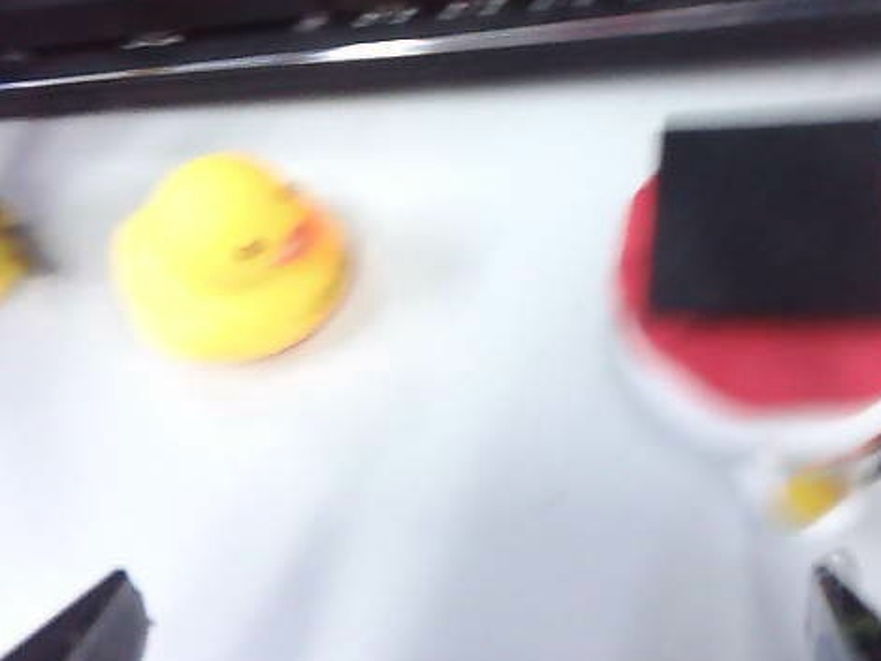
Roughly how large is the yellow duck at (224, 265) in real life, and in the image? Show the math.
Real size ≈ 4.3 cm
Opposite edges: (150, 198), (304, 336)
Apparent size = √((304 - 150)² + (336 - 198)²) = 207 px
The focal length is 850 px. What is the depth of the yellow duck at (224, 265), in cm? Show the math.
Depth = focal length × real size / apparent size = 850 × 4.3 / 207 = 17.7 cm
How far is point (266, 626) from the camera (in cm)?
16.6
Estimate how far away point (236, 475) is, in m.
0.18
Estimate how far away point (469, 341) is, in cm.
19.1
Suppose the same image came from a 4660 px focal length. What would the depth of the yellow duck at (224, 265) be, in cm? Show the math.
Depth = focal length × real size / apparent size = 4660 × 4.3 / 207 = 96.8 cm
